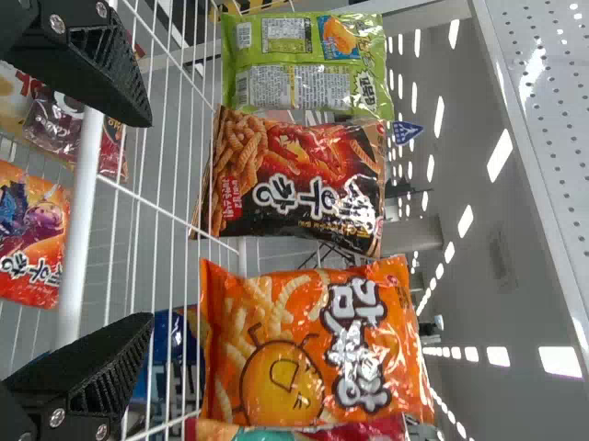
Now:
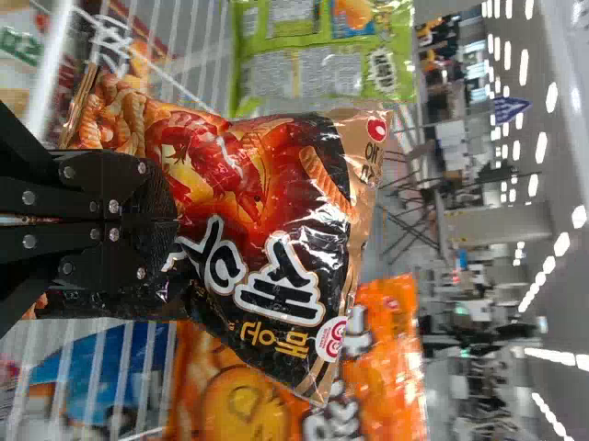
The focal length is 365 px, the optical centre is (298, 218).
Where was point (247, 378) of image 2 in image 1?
[283, 352]
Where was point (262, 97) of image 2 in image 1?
[261, 106]
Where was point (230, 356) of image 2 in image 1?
[266, 332]
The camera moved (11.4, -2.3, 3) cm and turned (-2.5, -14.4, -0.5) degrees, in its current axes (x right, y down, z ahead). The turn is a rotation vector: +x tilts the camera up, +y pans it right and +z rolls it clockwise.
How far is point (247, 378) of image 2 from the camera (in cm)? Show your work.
Match in image 1: (283, 352)
Lens distortion: small
Corrected for the turn = (283, 352) rotated by (2.5, 14.4, 0.5) degrees = (374, 337)
Disparity in x = 374 - 247 = 127 px
Pixels from centre = 374 - 298 = 76 px
Depth = (focal length * move right - pixels from centre * move ahead) / disparity = (365 * 11.4 - 76 * 3) / 127 = (4161 - 228) / 127 = 3933 / 127 = 31.0 cm
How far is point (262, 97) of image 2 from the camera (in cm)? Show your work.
Match in image 1: (261, 106)
Lens distortion: small
Corrected for the turn = (261, 106) rotated by (2.5, 14.4, 0.5) degrees = (355, 88)
Disparity in x = 355 - 262 = 93 px
Pixels from centre = 355 - 298 = 57 px
Depth = (focal length * move right - pixels from centre * move ahead) / disparity = (365 * 11.4 - 57 * 3) / 93 = (4161 - 171) / 93 = 3990 / 93 = 42.9 cm
